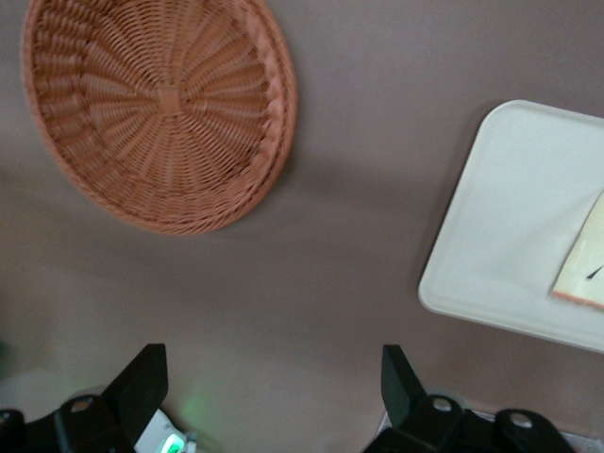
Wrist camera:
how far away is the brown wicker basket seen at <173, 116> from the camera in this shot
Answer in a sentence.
The distance between the lens and the brown wicker basket seen at <173, 116> is 422 millimeters.
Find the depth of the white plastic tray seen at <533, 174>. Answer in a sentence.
From where the picture was taken, the white plastic tray seen at <533, 174> is about 411 millimeters away.
